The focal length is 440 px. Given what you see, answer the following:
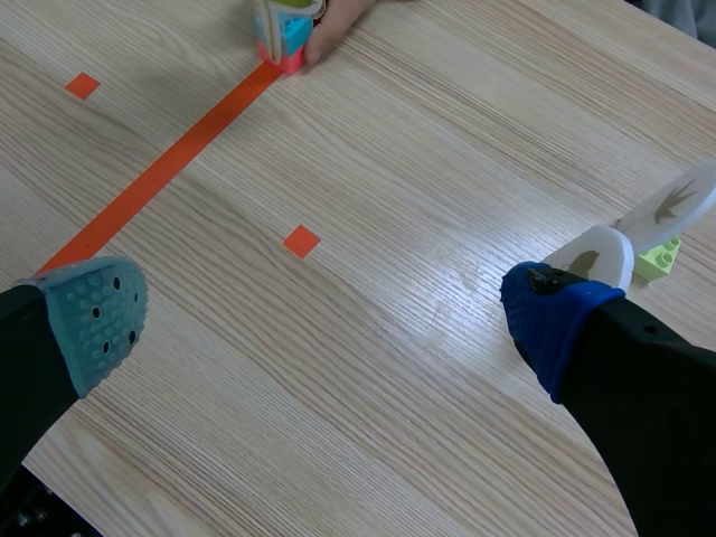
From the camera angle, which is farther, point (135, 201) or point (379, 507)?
point (135, 201)

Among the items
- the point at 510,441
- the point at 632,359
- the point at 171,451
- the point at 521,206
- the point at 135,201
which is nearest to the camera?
the point at 632,359

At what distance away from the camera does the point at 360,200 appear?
33.2 cm

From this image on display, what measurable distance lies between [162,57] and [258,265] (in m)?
0.203

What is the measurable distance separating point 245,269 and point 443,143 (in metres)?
0.186

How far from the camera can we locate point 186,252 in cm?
30.5

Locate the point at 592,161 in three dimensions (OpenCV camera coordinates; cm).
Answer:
(19.1, -8.8, 36.5)

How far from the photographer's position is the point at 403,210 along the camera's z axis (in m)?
0.333

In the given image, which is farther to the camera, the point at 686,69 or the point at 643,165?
the point at 686,69

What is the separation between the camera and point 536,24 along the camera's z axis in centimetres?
41.1

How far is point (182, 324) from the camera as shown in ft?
0.948

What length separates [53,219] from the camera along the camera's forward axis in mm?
304

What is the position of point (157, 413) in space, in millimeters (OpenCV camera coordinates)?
(-129, 91, 270)

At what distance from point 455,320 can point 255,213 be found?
164mm

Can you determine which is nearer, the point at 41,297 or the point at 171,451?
the point at 41,297

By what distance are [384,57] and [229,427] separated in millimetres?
320

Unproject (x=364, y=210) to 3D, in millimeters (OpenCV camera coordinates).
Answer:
(-1, -42, 330)

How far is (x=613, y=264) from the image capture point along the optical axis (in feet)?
0.798

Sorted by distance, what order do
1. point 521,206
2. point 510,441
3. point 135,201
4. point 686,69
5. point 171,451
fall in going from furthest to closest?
point 686,69 > point 521,206 > point 135,201 > point 510,441 > point 171,451

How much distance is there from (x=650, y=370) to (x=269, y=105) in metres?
0.342

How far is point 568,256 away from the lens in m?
0.289

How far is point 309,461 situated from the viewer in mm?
269

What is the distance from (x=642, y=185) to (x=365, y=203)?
23.5 cm
